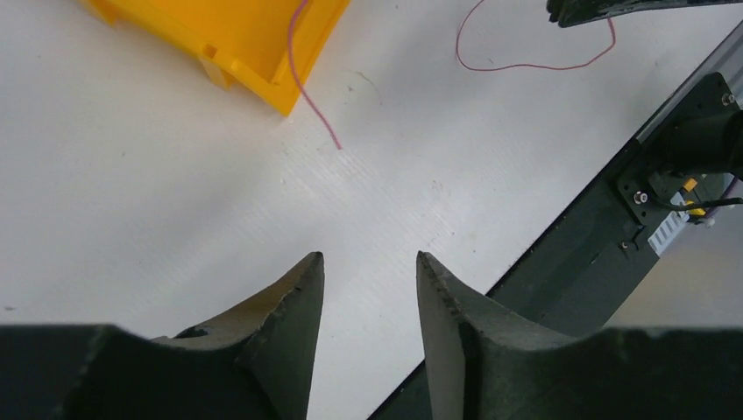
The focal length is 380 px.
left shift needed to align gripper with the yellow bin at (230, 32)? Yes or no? Yes.
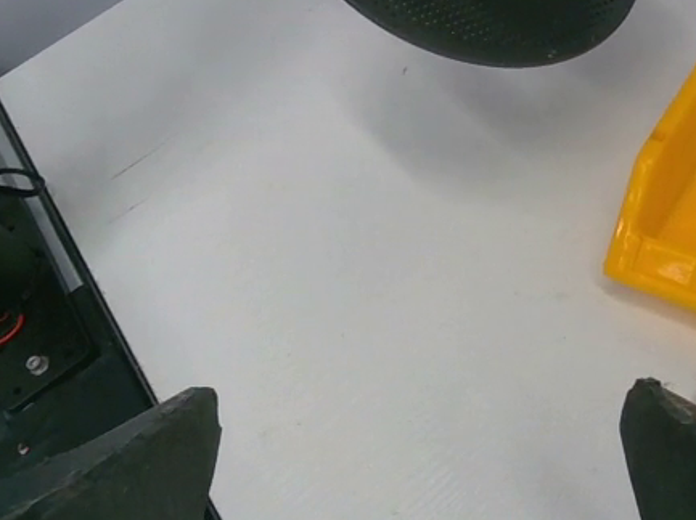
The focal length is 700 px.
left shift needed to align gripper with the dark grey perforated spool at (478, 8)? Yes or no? No.
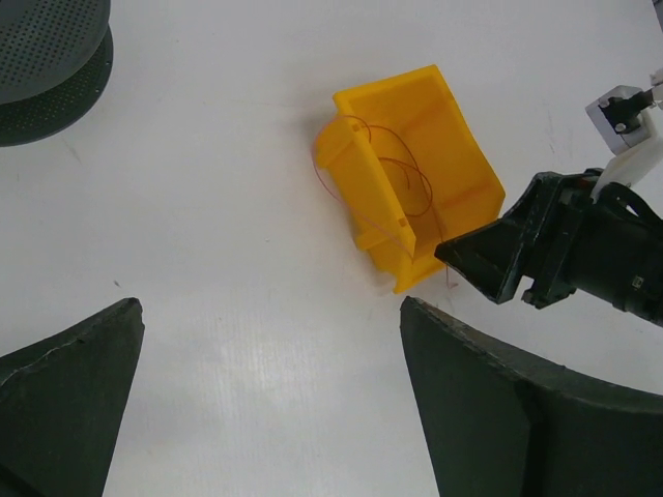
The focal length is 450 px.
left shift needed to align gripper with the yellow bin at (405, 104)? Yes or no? No.
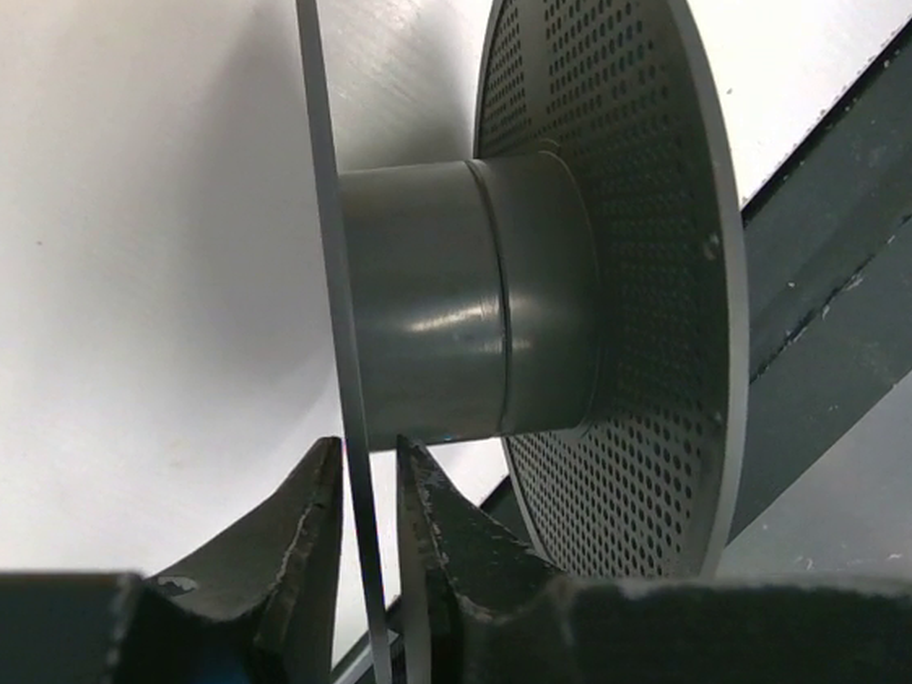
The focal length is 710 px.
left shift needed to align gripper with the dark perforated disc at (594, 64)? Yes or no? No.
